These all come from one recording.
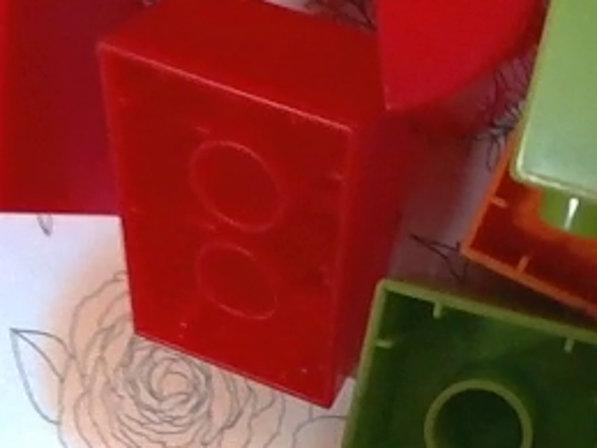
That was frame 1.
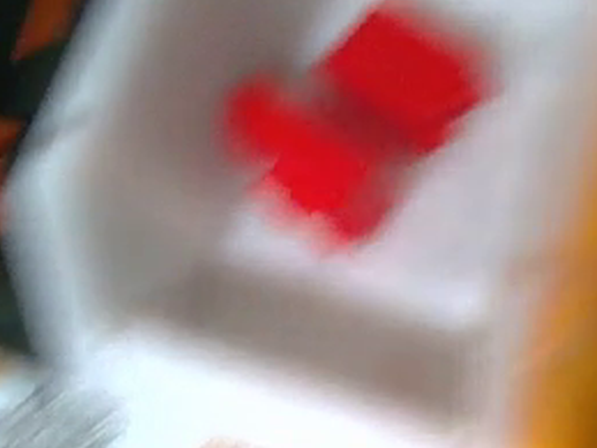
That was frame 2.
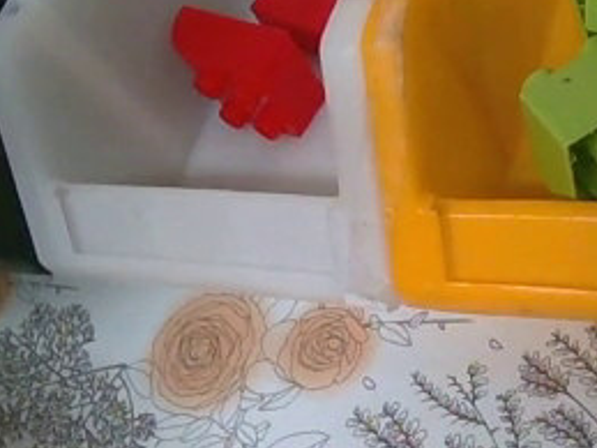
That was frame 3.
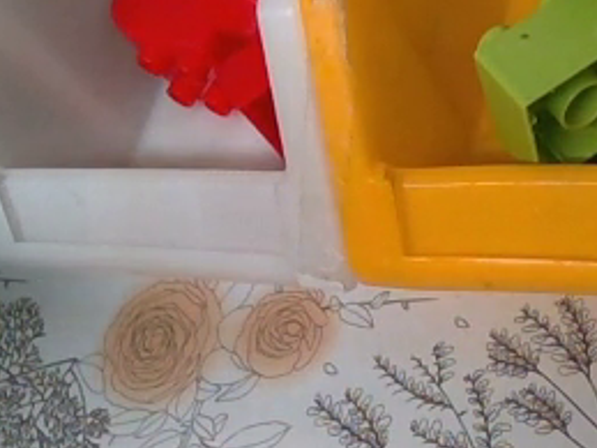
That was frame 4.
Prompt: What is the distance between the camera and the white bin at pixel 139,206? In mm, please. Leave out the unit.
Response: 243

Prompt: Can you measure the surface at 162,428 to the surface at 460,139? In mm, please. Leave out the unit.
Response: 114

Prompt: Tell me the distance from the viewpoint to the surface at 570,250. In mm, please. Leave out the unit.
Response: 182

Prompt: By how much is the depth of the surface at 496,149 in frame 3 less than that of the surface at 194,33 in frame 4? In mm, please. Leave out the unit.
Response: 38

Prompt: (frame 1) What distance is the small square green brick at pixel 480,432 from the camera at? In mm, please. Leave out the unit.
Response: 111

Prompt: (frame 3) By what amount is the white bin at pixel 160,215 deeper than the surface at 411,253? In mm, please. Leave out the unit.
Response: 47

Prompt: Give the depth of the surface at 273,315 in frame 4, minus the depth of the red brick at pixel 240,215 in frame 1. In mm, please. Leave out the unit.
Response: 142

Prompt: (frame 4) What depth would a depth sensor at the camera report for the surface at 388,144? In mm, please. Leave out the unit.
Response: 204

